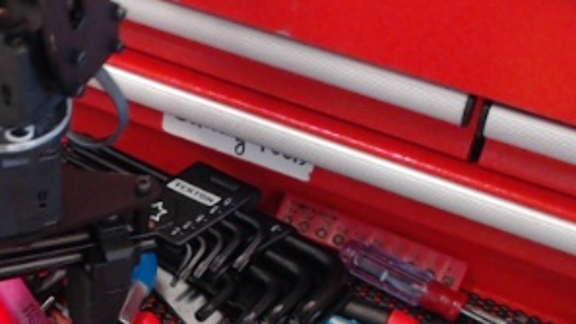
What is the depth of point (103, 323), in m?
0.426
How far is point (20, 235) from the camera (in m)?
0.383
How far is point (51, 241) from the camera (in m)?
0.407
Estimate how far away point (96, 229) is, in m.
0.409
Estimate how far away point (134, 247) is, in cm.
41.5
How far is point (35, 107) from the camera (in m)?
0.342
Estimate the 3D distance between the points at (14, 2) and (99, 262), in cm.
10.1
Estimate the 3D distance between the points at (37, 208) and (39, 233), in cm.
1.0
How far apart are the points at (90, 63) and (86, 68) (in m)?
0.002
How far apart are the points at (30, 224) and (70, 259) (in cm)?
3.2
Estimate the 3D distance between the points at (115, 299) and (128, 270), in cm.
1.5
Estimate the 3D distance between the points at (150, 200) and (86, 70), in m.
0.066
